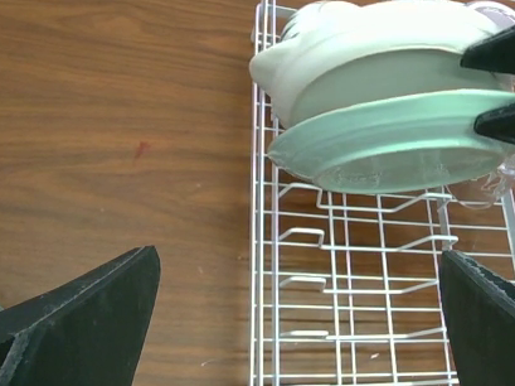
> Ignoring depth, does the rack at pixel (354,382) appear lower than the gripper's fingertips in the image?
Yes
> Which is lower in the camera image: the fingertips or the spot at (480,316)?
The spot at (480,316)
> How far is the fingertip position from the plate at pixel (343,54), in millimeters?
192 mm
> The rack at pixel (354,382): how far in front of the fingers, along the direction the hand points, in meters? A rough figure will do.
0.07 m
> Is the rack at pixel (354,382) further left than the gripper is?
No
